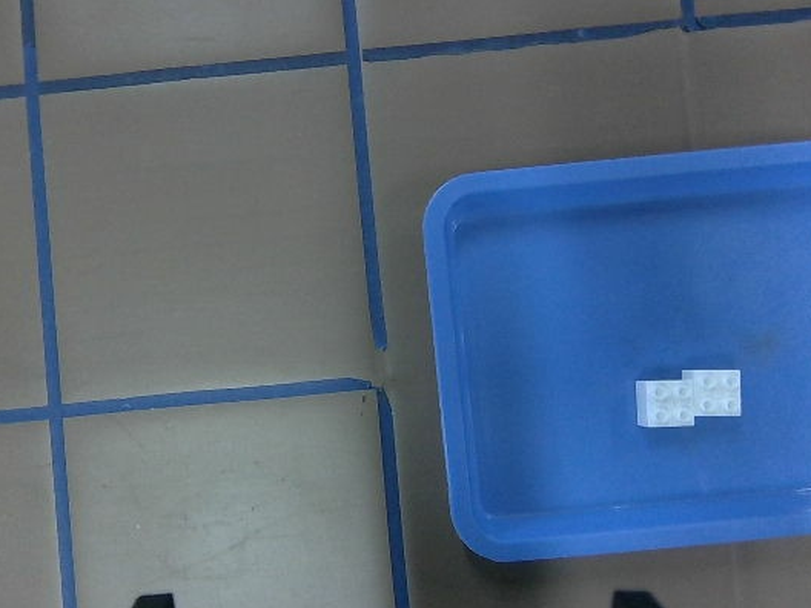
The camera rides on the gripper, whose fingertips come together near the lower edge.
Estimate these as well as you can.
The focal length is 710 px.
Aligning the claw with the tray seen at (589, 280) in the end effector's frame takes six inches right and three inches up.
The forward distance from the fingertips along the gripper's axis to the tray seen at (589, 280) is fourteen inches.
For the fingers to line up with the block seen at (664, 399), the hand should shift eight inches right.
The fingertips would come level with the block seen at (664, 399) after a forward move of thirteen inches.
